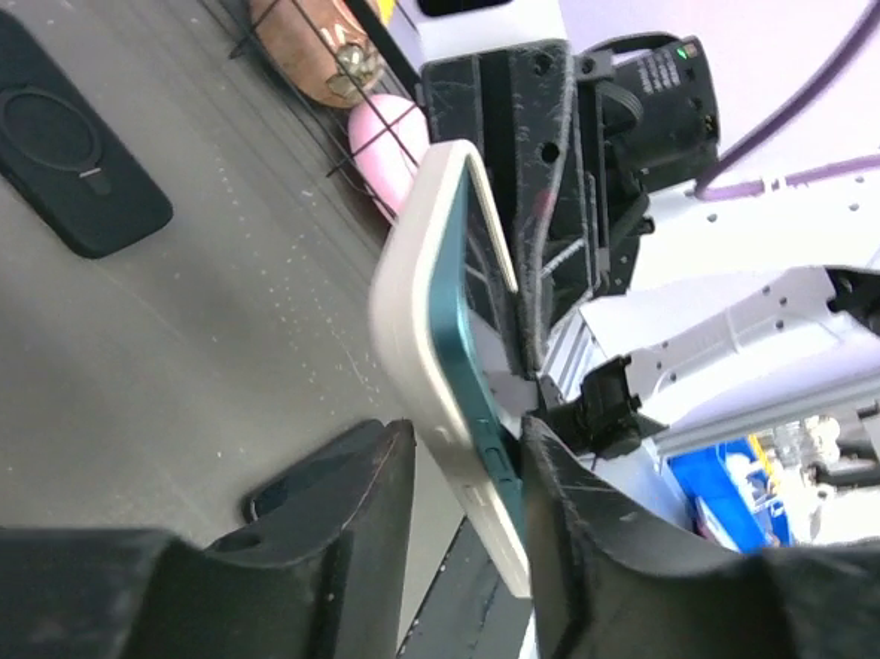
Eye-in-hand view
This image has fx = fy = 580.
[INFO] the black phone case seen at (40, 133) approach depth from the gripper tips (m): 0.231
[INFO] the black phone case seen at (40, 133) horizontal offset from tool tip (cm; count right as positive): -24.7
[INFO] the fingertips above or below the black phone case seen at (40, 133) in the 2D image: below
